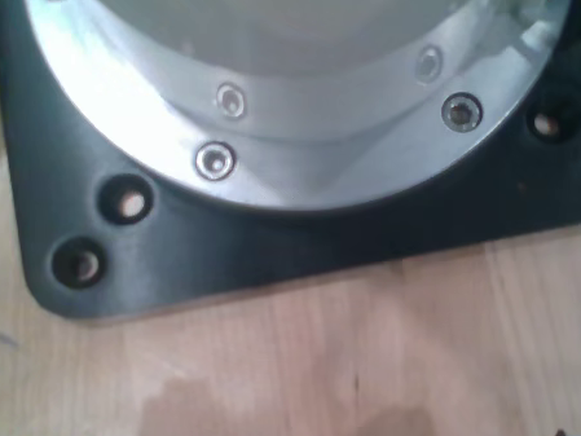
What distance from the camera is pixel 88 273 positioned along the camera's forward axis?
0.182 m

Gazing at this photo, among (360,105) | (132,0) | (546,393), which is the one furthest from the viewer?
(546,393)

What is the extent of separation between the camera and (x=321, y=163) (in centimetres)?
14.4

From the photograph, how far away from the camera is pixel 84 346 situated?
18.2 centimetres

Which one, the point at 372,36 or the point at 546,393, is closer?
the point at 372,36

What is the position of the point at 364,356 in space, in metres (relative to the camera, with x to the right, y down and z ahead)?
(0.017, 0.031, 0.177)

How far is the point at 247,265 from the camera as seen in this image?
17.8 centimetres

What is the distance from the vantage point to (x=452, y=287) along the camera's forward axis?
17.8 cm

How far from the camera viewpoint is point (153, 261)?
180 mm

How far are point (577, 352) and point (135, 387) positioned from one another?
10.0 cm

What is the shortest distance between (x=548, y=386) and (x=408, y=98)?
8.5 centimetres

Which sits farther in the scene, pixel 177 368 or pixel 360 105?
pixel 177 368

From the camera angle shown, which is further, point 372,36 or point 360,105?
point 360,105

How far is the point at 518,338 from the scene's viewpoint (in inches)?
6.88

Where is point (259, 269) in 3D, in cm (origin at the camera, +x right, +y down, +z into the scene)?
(-0.7, 1.2, 17.8)

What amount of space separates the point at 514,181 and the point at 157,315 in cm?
8.5

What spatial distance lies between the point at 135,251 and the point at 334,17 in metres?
0.103

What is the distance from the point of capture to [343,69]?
4.12 inches

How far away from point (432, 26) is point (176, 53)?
3.3 centimetres

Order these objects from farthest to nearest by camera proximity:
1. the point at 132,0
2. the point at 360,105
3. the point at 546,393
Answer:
1. the point at 546,393
2. the point at 360,105
3. the point at 132,0

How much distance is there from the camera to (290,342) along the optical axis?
7.03 inches

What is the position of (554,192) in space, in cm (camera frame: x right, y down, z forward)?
(5.9, -0.6, 17.5)

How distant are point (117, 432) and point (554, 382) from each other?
0.098 metres
